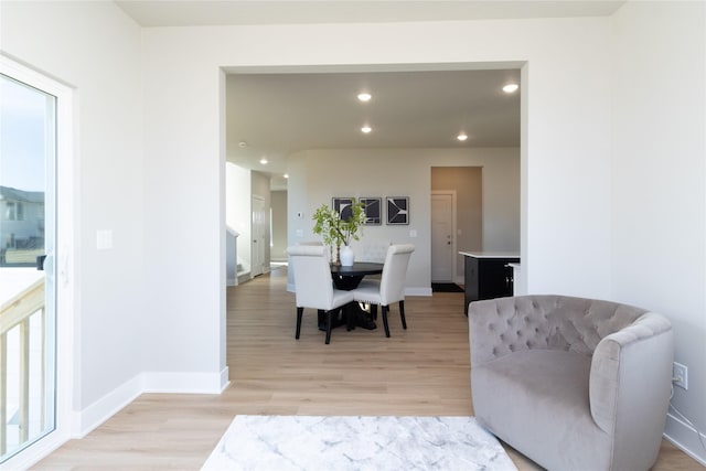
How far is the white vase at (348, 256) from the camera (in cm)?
427.7
